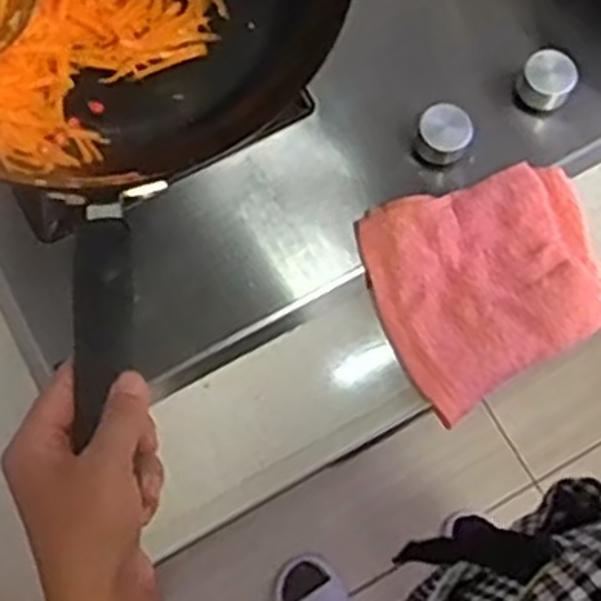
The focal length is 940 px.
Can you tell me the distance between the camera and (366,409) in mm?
646

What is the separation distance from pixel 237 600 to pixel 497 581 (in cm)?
85.8

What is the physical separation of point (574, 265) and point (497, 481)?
827mm

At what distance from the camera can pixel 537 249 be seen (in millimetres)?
661

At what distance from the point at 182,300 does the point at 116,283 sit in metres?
0.29

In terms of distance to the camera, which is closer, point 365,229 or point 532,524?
point 532,524

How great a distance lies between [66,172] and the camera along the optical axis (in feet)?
1.85

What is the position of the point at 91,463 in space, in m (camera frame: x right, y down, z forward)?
(-0.092, 0.071, 0.414)

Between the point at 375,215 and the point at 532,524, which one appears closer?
the point at 532,524

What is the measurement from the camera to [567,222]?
666mm

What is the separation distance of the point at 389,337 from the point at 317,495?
79.4 cm

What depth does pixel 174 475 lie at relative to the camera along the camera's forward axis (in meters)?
0.62

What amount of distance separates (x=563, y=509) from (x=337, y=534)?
82.4 centimetres

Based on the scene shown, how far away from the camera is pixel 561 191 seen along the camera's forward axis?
2.187ft

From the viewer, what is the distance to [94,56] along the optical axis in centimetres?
62.0

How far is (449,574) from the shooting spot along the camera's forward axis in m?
0.57

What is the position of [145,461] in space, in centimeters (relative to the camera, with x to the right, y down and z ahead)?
(-7.5, 7.7, 45.4)

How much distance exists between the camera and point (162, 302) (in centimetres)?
76.8

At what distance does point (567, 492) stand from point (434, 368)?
0.11 metres

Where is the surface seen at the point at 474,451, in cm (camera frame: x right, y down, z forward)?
(25.7, 22.2, 142.5)
